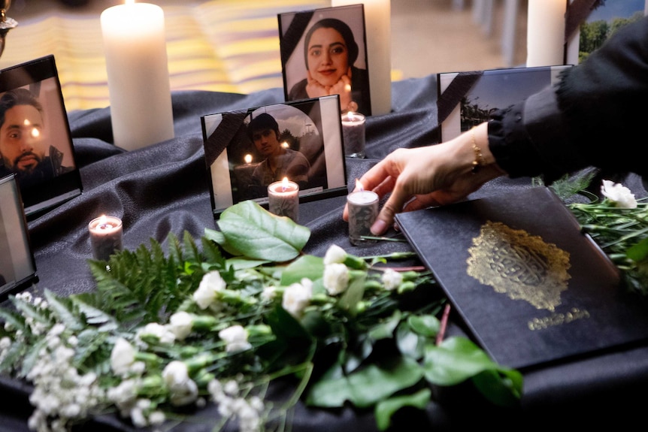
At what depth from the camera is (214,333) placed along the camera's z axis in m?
0.73

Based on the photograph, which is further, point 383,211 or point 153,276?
point 383,211

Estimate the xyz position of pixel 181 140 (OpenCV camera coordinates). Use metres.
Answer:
(-0.25, -0.14, 1.25)

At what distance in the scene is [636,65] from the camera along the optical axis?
2.58 feet

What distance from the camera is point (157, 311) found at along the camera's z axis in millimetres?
757

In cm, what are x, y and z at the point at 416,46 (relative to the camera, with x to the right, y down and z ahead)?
(34, -63, 261)

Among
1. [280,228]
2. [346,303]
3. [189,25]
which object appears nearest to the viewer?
[346,303]

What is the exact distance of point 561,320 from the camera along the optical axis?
2.46ft

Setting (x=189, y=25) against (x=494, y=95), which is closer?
(x=494, y=95)

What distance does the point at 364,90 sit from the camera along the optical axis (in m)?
1.37

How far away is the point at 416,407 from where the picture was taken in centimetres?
65

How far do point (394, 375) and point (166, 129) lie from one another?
78cm

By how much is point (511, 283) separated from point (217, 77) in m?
1.25

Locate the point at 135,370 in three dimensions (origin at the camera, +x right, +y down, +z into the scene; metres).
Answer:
(-0.17, 0.14, 0.64)

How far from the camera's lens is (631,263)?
823 millimetres

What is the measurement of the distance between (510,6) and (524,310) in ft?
8.25

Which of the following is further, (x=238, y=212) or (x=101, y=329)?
(x=238, y=212)

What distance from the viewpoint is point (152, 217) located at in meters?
1.10

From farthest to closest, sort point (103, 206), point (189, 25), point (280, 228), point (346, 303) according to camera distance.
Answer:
point (189, 25) → point (103, 206) → point (280, 228) → point (346, 303)

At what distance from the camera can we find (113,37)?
3.99ft

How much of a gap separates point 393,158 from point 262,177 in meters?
0.20

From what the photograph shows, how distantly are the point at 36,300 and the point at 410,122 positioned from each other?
0.83m

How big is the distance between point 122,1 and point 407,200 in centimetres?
198
